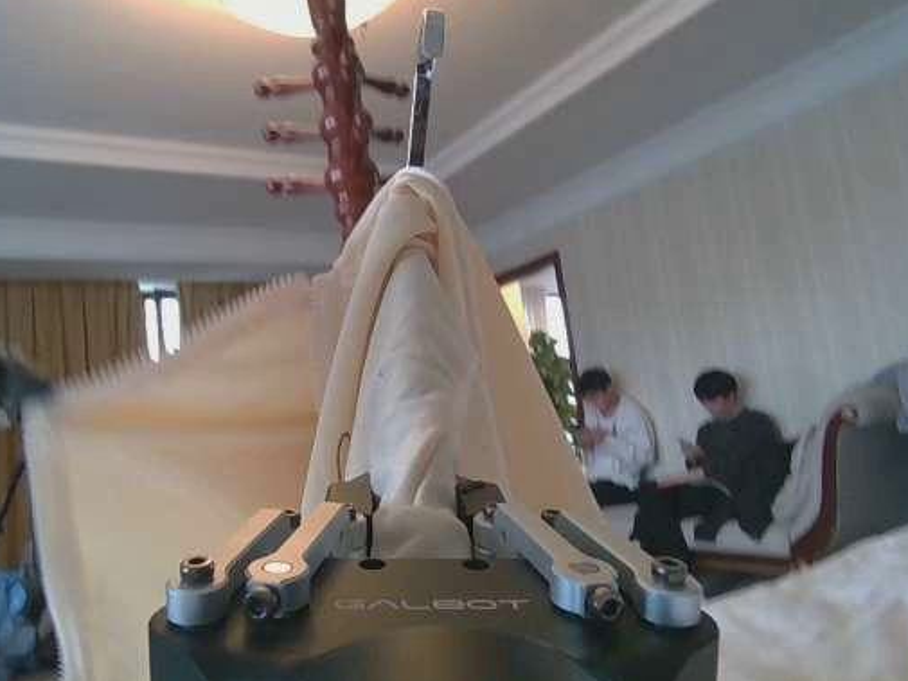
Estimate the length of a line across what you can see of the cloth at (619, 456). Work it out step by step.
Physical size ≈ 49.0 cm
Edges: (618, 405), (621, 486)
Apparent size = √((621 - 618)² + (486 - 405)²) = 81 px
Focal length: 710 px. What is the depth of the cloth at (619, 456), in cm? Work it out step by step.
Depth = focal length · physical size / apparent size = 710 · 49.0 / 81 = 429.5 cm
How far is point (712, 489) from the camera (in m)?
3.374
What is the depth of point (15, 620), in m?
3.394
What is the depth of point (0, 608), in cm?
339.3
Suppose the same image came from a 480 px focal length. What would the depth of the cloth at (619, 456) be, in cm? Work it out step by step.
Depth = focal length · physical size / apparent size = 480 · 49.0 / 81 = 290.4 cm
